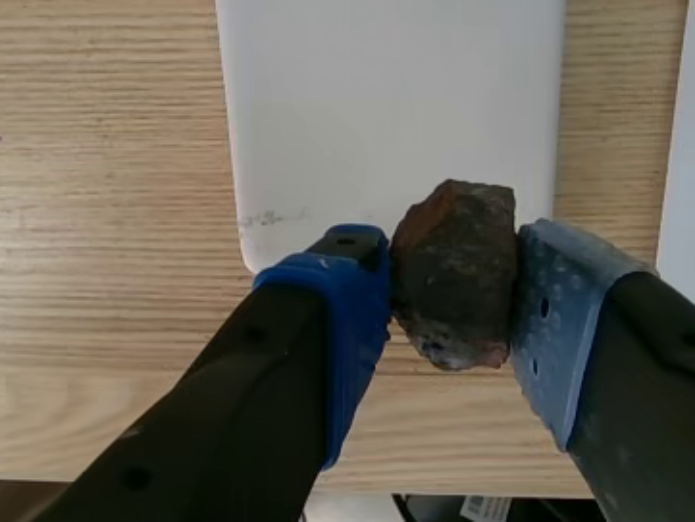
Prompt: Judging by the image, how wide do you think the mineral is?
Response: 21 millimetres

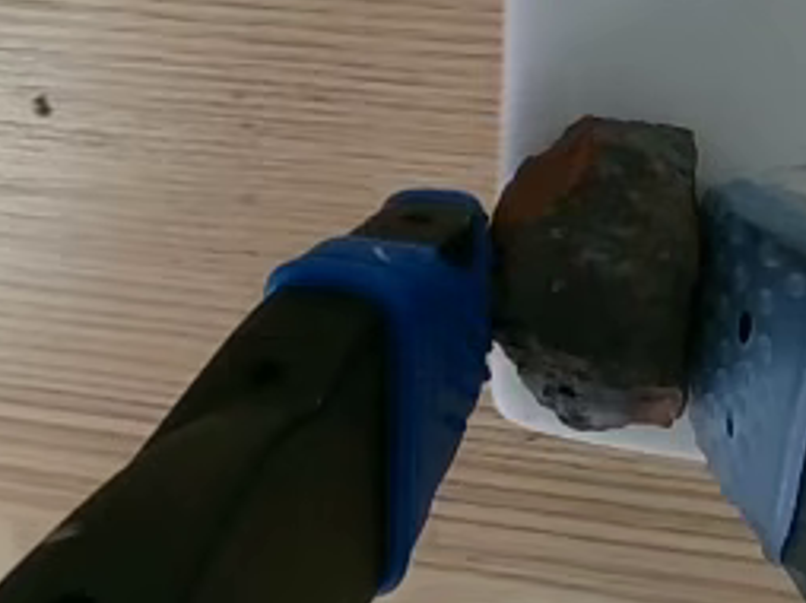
Prompt: Judging by the image, how wide do you think the small mineral is?
Options: 10 millimetres | 21 millimetres
Response: 21 millimetres

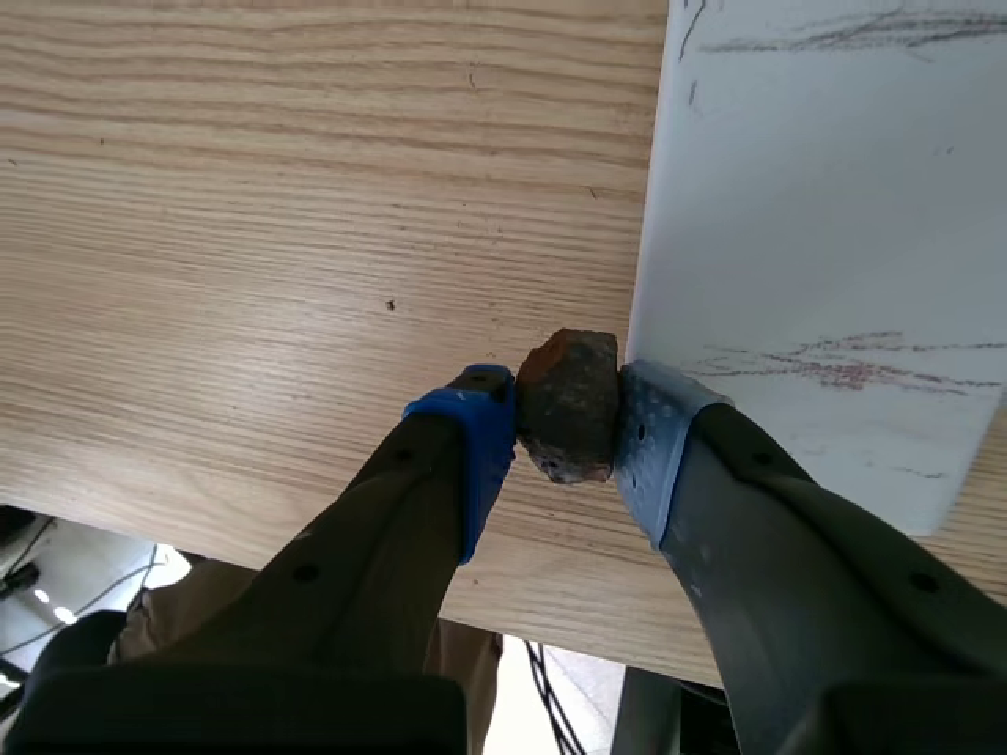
Prompt: Judging by the image, how wide do you think the brown mineral is?
Response: 21 millimetres

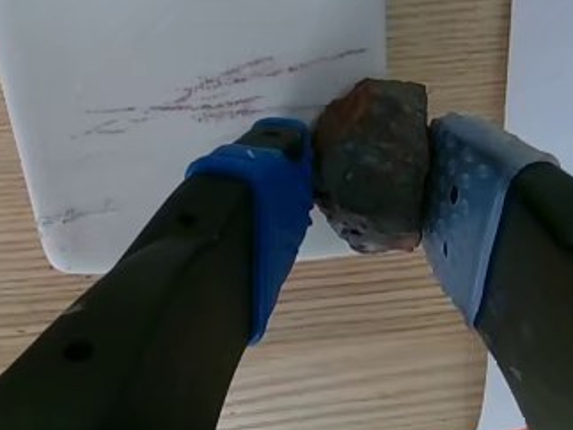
Prompt: Judging by the image, how wide do you think the reddish-brown mineral is?
Response: 21 millimetres

